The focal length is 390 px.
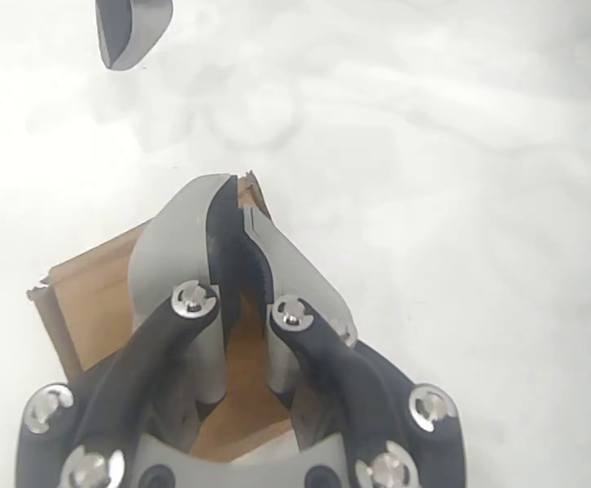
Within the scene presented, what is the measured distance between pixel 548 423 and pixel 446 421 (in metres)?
0.166

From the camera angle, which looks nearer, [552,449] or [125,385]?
[125,385]

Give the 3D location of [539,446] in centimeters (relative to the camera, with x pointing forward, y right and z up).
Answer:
(20.0, 11.5, -9.6)

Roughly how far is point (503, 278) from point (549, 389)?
2.21 inches

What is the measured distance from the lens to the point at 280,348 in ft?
0.290

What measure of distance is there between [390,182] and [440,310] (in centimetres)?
7.4

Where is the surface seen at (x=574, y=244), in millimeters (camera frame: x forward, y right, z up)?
(223, 148, 0)

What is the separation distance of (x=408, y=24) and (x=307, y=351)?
0.810 ft

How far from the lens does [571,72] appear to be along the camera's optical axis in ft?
0.814

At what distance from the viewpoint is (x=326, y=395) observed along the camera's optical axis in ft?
0.266

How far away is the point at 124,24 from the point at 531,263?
0.768 feet

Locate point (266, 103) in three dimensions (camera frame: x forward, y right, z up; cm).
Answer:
(23.7, -1.8, 8.7)

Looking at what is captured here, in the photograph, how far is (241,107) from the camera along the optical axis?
0.777ft

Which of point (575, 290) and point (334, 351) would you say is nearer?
point (334, 351)

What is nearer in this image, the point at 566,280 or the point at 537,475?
the point at 537,475

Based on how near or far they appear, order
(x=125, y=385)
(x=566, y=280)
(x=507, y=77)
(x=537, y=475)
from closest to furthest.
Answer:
(x=125, y=385) → (x=537, y=475) → (x=566, y=280) → (x=507, y=77)

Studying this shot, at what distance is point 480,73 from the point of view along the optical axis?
0.246m

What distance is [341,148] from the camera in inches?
9.12

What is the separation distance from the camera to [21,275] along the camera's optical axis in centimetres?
20.9

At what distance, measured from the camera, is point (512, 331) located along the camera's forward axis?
0.211 metres

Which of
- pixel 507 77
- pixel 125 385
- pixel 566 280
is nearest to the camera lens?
pixel 125 385

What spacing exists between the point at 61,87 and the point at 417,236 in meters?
0.245

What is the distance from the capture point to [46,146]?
0.749 feet
